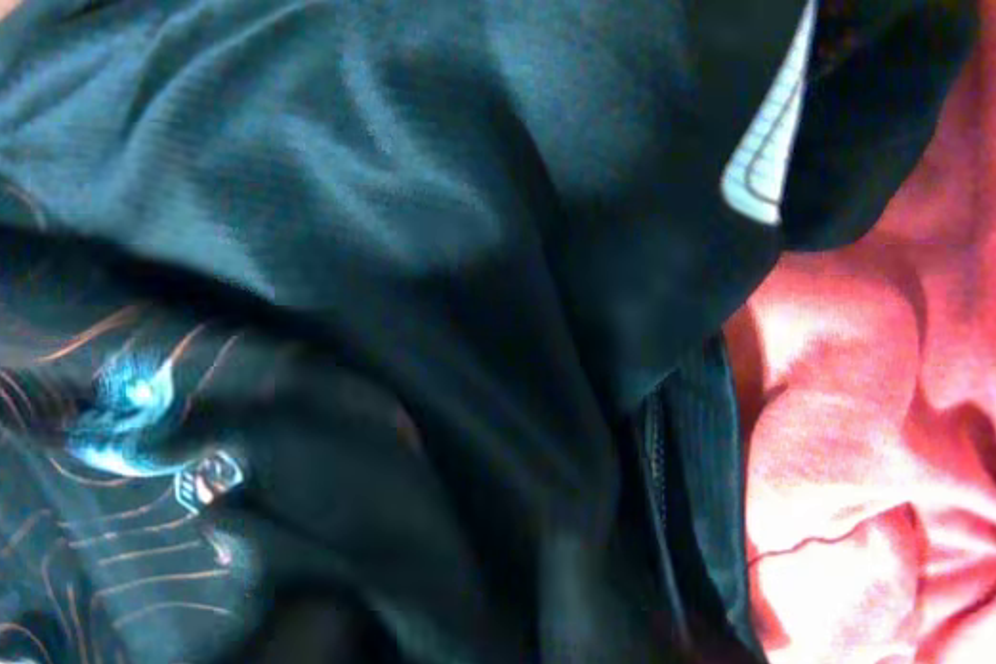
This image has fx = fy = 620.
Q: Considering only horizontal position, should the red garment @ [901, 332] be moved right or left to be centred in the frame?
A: left
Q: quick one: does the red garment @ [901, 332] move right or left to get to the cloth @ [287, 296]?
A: left
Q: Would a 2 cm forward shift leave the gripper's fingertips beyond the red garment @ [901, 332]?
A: no
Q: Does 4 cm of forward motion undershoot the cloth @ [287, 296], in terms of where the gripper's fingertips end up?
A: yes
